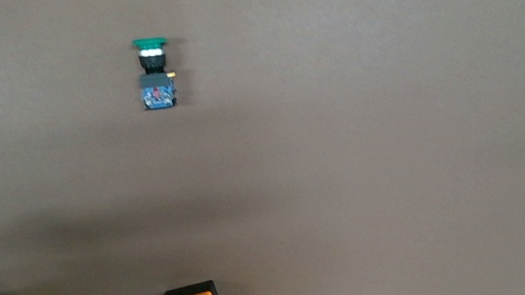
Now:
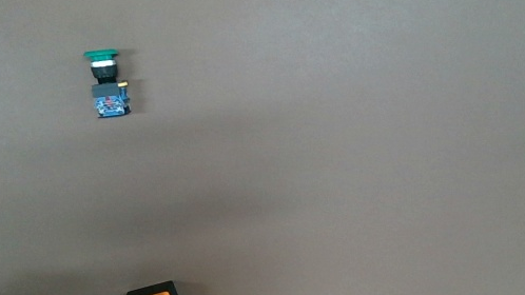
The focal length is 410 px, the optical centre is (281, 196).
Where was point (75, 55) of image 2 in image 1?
[123, 43]
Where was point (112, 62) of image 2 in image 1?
[161, 51]
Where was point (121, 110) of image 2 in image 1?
[169, 101]
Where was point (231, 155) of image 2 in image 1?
[280, 150]
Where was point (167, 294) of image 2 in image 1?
[209, 294]
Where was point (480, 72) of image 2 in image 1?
out of view
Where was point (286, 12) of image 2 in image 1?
[343, 1]
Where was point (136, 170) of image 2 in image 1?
[180, 165]
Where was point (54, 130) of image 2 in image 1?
[96, 122]
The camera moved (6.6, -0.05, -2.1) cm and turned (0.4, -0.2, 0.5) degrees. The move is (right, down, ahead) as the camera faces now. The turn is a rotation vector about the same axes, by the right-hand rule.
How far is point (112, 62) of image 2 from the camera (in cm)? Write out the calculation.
Match in image 1: (161, 51)
Lens distortion: small
With the camera's turn undone = (161, 51) rotated by (-0.4, 0.2, -0.5) degrees = (162, 55)
Shift in x = 162 − 112 = 50 px
Pixels from centre = 162 − 281 = -119 px
Depth = (focal length × move right − pixels from centre × move ahead) ÷ shift = (410 × 6.6 − (-119) × (-2.1)) ÷ 50 = (2706 − 249.9) ÷ 50 = 2456.1 ÷ 50 = 49.1 cm
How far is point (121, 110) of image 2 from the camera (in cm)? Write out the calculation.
Match in image 1: (169, 101)
Lens distortion: small
With the camera's turn undone = (169, 101) rotated by (-0.4, 0.2, -0.5) degrees = (170, 105)
Shift in x = 170 − 121 = 49 px
Pixels from centre = 170 − 281 = -111 px
Depth = (focal length × move right − pixels from centre × move ahead) ÷ shift = (410 × 6.6 − (-111) × (-2.1)) ÷ 49 = (2706 − 233.1) ÷ 49 = 2472.9 ÷ 49 = 50.5 cm
